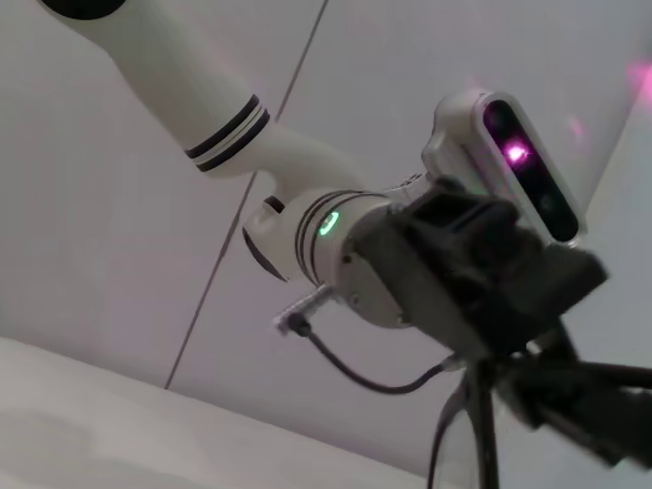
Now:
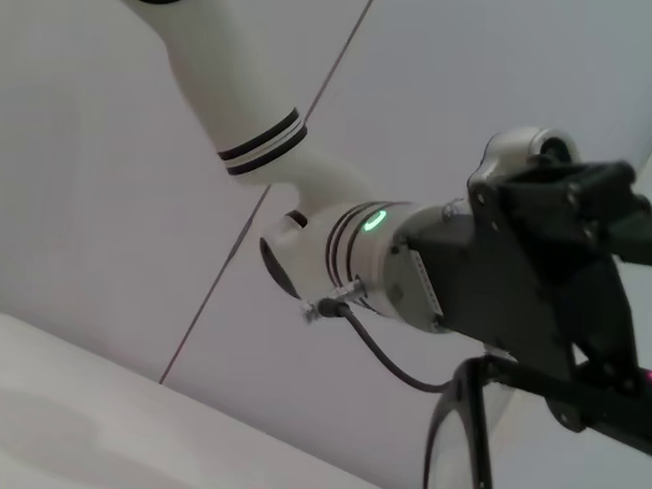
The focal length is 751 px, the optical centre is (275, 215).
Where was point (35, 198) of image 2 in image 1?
[18, 218]
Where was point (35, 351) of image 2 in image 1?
[35, 372]
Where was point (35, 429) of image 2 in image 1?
[40, 453]
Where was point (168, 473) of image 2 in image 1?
[179, 480]
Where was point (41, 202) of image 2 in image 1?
[25, 221]
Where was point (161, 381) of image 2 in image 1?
[166, 386]
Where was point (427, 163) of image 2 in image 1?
[409, 139]
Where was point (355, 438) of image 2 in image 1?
[367, 421]
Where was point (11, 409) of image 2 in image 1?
[14, 435]
